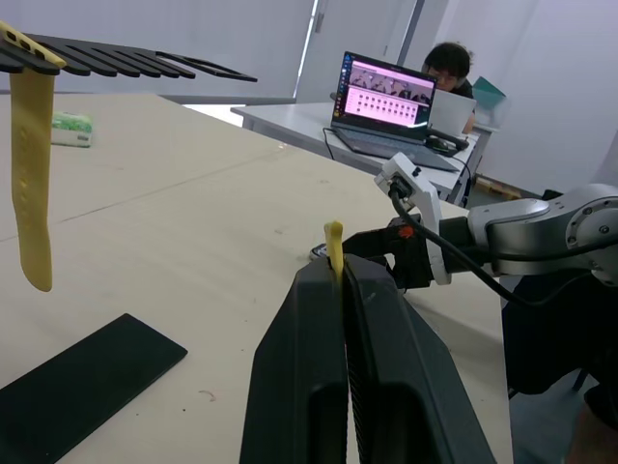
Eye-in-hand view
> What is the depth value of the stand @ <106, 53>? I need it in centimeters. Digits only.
13.9
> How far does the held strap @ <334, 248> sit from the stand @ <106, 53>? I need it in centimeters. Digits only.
11.7
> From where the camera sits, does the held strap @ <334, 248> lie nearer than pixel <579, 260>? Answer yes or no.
yes
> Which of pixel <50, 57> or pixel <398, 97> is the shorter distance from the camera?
pixel <50, 57>
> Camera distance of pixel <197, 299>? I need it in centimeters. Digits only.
29.9
